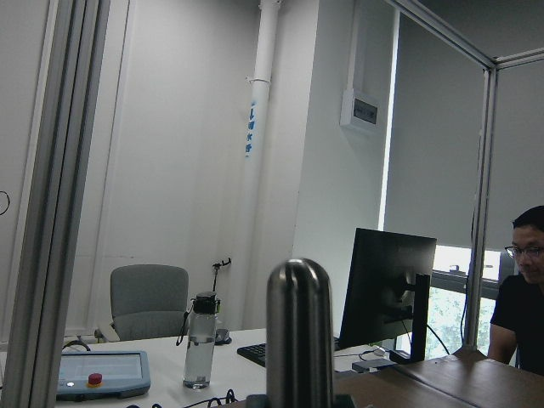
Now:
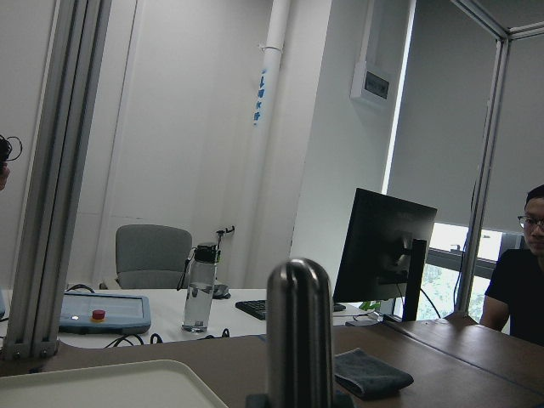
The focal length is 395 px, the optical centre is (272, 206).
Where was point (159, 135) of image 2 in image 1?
[151, 172]
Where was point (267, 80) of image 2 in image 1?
[256, 112]
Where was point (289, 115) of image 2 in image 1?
[280, 145]
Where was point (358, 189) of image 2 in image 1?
[358, 230]
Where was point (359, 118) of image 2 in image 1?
[350, 145]
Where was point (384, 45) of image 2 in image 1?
[370, 72]
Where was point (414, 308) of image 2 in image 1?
[422, 346]
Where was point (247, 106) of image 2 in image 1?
[238, 138]
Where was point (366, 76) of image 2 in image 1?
[355, 104]
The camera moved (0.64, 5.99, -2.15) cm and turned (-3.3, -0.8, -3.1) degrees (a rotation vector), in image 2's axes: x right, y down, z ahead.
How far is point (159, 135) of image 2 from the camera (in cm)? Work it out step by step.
In image 1: (151, 172)
Lens distortion: small
With the camera's turn undone = (151, 172) rotated by (3.3, 0.8, 3.1) degrees = (159, 143)
Parallax in y = 143 - 135 = 8 px, too small to triangulate
Depth ~ 269.3 cm
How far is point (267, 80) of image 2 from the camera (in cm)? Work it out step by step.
In image 1: (256, 112)
Lens distortion: small
With the camera's turn undone = (256, 112) rotated by (3.3, 0.8, 3.1) degrees = (267, 87)
Parallax in y = 87 - 80 = 7 px, too small to triangulate
Depth ~ 273.6 cm
